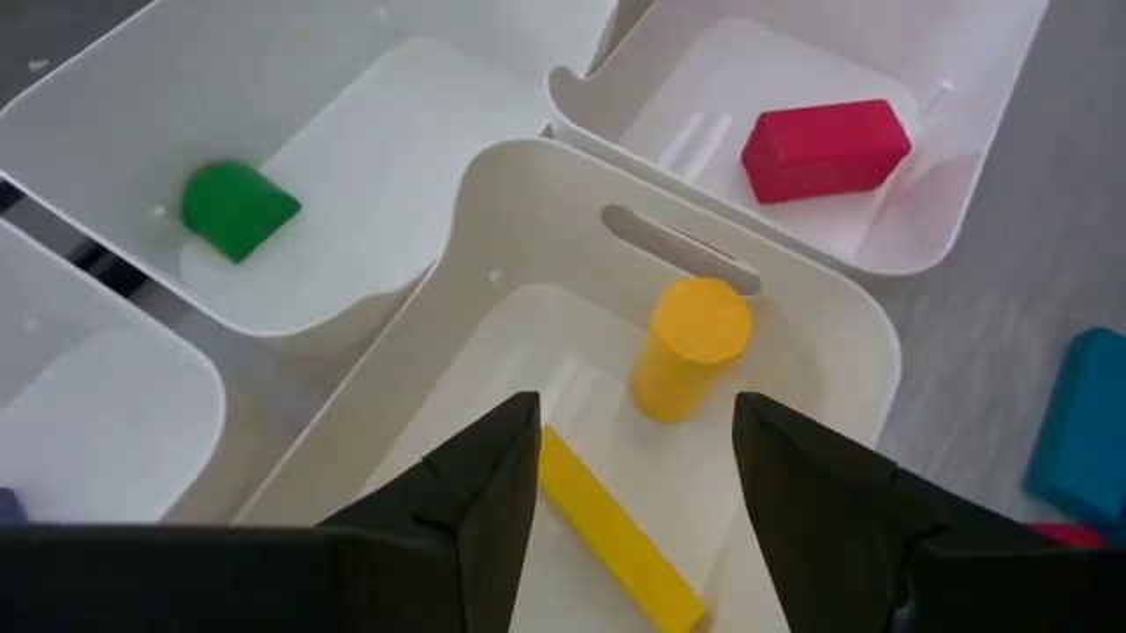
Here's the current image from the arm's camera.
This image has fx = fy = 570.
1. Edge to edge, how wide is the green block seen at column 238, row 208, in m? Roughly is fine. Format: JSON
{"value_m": 0.04}
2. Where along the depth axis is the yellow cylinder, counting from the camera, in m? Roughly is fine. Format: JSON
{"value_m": 0.17}
